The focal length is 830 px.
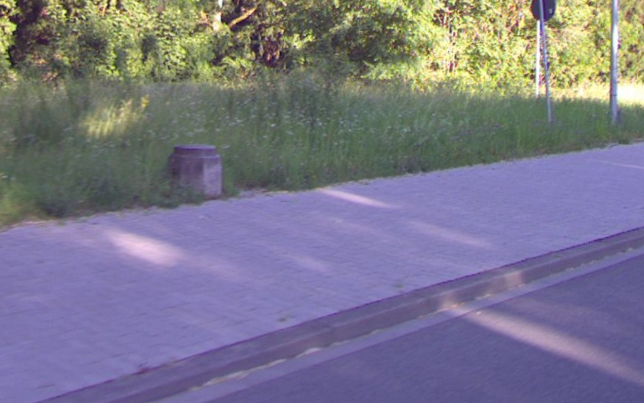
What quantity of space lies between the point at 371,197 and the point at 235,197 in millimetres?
1573

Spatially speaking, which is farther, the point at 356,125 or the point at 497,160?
the point at 497,160

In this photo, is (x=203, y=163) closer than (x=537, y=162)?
Yes

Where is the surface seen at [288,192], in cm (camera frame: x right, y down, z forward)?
(-39, -10, 974)

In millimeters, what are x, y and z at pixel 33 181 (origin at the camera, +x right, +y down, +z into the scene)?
(-2709, -148, 7596)

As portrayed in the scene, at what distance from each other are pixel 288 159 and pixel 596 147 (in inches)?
346

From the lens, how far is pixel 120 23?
2791 cm

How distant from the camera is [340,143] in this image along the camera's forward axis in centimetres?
1156

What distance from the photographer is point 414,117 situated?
14.7 metres

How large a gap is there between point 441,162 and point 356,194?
11.4 feet

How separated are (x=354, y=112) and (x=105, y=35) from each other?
1558 cm

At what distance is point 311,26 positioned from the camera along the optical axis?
3542 centimetres

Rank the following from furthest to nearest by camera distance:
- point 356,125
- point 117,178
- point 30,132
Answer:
point 356,125
point 30,132
point 117,178

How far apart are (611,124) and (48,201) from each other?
48.7ft

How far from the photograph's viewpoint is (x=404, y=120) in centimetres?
1474

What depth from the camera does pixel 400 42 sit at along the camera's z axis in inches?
1404

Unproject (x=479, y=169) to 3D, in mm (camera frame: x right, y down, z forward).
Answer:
(2222, -476, 12758)

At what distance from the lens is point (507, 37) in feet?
114

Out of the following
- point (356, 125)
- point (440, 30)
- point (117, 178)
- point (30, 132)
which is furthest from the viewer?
point (440, 30)

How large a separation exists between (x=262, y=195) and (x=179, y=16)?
21.0m

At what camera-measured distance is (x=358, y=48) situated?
3616 centimetres

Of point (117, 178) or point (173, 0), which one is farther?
point (173, 0)

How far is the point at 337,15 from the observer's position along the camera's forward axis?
115 feet
